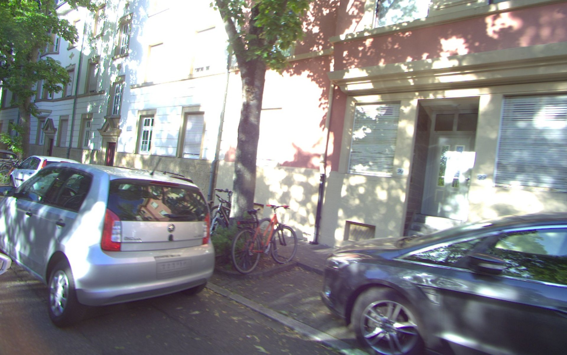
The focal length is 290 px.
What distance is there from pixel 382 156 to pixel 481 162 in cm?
199

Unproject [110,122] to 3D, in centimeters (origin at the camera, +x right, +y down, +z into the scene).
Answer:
(-876, -304, 1468)

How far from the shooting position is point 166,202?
3187 mm

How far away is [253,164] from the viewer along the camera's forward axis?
5482 mm

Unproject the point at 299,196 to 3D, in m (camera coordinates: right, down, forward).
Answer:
(0.41, 0.30, 8.10)

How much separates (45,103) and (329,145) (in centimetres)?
2239

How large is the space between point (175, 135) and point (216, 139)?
2.43 meters

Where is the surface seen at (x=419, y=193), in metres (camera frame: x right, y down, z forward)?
(3.79, 0.22, 8.20)

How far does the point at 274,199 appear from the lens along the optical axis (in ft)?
28.3

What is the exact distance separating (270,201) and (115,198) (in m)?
6.00

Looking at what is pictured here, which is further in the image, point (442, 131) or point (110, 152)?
point (110, 152)

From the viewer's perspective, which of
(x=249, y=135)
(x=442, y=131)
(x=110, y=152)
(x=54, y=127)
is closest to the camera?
(x=249, y=135)

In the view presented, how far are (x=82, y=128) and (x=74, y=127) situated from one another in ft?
3.43

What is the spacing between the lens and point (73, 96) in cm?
1818

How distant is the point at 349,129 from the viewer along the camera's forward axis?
24.3 feet

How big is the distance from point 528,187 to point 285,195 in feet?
17.9

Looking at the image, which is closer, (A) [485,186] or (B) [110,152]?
(A) [485,186]

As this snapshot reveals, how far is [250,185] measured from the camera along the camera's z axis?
17.9 feet

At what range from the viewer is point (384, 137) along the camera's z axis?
703cm

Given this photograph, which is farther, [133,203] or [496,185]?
[496,185]

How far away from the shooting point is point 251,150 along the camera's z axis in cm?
540

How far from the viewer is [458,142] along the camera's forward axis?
25.6 feet

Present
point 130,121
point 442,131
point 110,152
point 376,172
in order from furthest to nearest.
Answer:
1. point 110,152
2. point 130,121
3. point 442,131
4. point 376,172
